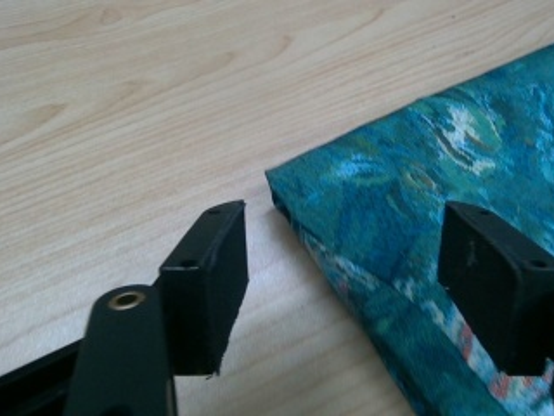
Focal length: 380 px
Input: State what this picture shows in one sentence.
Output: A black two-fingered gripper is held over the corner of a blue-green patterned cloth on a light wooden surface.
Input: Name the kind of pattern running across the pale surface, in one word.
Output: Woodgrain
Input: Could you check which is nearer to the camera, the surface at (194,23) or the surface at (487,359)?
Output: The surface at (487,359).
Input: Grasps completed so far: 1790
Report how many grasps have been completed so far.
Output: 1790 grasps
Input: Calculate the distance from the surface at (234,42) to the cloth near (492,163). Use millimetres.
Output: ~142mm.
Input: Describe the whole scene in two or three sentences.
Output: A pale wood-grain surface fills the background, with a folded-looking piece of teal and blue fabric lying on the right side. The fabric has a painterly pattern with touches of white and reddish orange. Two black gripper fingers reach in from the bottom, one on the left and one on the right.
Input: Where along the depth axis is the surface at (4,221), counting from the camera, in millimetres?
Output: ~145mm.
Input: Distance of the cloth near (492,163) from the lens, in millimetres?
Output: ~150mm.
